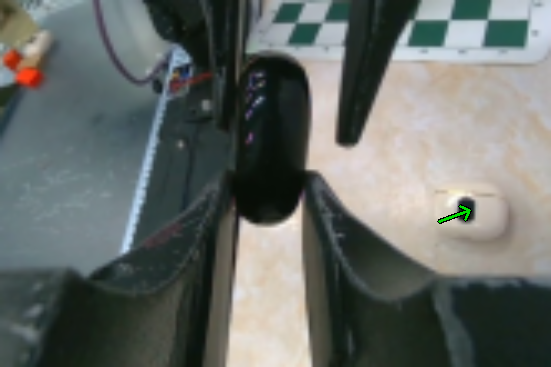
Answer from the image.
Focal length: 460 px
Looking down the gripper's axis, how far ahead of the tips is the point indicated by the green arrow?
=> Approximately 3.3 inches
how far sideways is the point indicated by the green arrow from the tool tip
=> 5.5 inches to the right
